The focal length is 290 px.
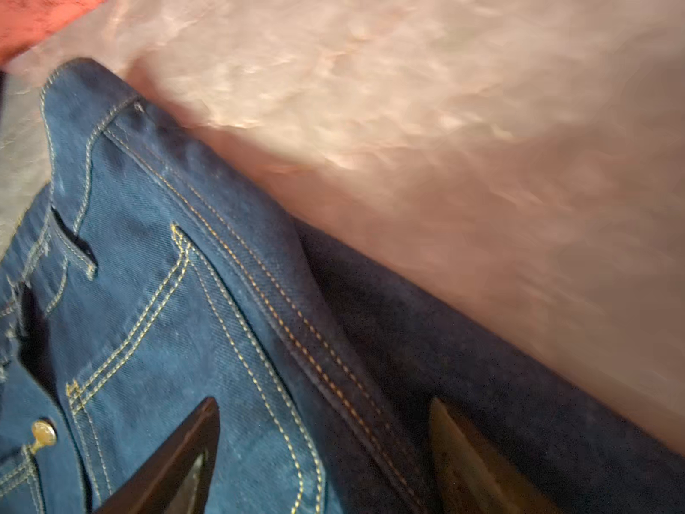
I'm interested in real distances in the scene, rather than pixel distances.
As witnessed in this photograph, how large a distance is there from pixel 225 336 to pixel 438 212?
9.6 cm

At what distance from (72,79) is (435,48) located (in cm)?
21.5

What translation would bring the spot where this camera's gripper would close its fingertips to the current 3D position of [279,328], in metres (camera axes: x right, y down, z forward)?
(-0.014, -0.024, 0.007)

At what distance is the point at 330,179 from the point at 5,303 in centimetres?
29.3

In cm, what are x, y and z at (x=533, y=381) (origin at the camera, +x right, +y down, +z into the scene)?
(5.6, 3.4, 9.1)

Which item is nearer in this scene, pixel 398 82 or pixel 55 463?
pixel 398 82

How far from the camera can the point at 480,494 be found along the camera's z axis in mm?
70

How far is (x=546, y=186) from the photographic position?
100 millimetres

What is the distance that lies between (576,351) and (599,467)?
0.090 feet

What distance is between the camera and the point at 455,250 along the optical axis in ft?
0.351

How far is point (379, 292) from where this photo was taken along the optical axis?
0.109 m

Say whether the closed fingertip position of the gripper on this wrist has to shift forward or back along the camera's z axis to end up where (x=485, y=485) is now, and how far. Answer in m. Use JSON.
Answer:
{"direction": "back", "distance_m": 0.028}

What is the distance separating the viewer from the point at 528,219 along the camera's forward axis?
10.0 cm

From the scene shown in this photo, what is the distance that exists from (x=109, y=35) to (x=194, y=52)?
0.110 metres

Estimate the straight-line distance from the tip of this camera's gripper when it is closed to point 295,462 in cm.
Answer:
2.1

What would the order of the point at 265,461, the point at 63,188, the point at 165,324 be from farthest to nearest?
the point at 63,188 > the point at 165,324 > the point at 265,461

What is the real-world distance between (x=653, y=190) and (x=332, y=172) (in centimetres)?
10.2

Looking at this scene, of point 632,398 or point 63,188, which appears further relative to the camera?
point 63,188

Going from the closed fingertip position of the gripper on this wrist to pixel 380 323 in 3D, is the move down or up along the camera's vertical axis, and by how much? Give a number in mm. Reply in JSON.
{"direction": "up", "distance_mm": 26}

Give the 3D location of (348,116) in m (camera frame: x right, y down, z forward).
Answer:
(0.002, -0.058, 0.127)

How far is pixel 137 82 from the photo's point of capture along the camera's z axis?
0.186 meters

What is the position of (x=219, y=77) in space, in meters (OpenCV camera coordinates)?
(-0.071, -0.097, 0.158)

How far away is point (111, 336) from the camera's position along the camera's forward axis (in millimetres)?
150

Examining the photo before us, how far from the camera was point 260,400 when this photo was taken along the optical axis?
108mm

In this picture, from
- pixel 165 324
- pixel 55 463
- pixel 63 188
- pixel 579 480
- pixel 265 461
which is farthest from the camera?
pixel 63 188

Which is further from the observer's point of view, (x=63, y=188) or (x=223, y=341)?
(x=63, y=188)

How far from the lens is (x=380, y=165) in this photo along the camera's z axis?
120mm
